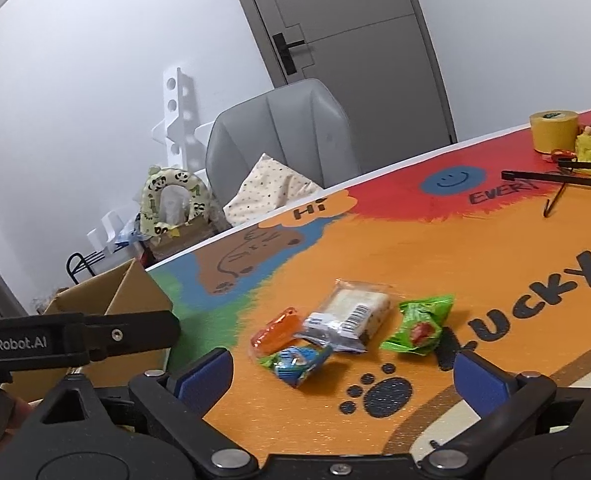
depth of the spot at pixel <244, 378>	12.6 inches
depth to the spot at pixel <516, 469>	1.7 inches
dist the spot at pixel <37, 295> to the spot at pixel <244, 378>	115.7 inches
